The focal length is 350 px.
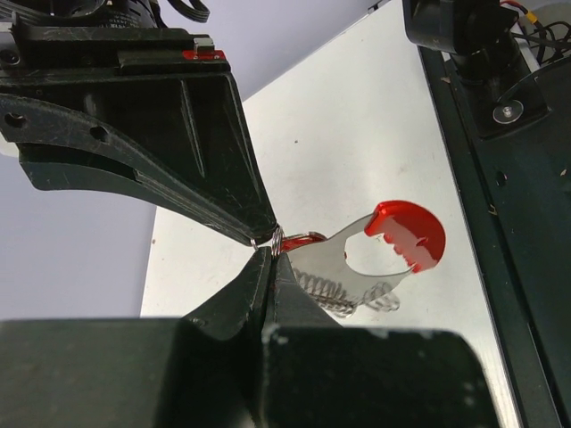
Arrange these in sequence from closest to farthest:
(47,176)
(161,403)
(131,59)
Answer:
1. (161,403)
2. (131,59)
3. (47,176)

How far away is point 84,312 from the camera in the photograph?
706 mm

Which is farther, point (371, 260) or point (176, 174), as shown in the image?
point (371, 260)

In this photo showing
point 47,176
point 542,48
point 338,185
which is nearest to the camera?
point 47,176

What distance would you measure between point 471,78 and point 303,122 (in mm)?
285

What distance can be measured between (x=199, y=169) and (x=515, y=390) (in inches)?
13.71

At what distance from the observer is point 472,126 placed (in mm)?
427

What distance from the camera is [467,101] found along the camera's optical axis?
1.425ft

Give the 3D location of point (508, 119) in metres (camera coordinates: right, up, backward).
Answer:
(0.255, 0.111, -0.393)

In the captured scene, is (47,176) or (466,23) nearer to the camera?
(47,176)

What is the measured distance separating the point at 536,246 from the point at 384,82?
32.6cm

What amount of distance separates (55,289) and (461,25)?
779mm

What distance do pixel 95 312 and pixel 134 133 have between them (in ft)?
2.296

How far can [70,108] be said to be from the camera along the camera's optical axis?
5.57 inches

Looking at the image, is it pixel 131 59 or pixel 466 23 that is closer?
pixel 131 59

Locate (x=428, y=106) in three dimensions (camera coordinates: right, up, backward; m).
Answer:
(0.198, 0.153, -0.478)

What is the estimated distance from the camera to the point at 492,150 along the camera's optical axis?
1.319 ft

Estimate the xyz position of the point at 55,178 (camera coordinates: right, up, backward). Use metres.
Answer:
(-0.114, 0.020, -0.174)

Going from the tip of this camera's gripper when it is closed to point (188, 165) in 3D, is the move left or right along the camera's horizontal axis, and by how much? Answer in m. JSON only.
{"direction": "left", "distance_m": 0.037}

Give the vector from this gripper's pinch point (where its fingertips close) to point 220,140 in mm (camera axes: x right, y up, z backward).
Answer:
(-24, 53, -11)

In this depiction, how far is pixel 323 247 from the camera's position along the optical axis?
0.159m

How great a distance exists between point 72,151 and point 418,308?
0.370 meters

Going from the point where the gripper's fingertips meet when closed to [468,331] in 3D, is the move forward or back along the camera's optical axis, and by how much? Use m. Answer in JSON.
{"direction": "forward", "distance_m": 0.208}

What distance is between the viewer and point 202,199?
0.152 metres

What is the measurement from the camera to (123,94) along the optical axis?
149 mm

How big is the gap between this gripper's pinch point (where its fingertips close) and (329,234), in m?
0.372

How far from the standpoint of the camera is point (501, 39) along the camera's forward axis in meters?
0.373
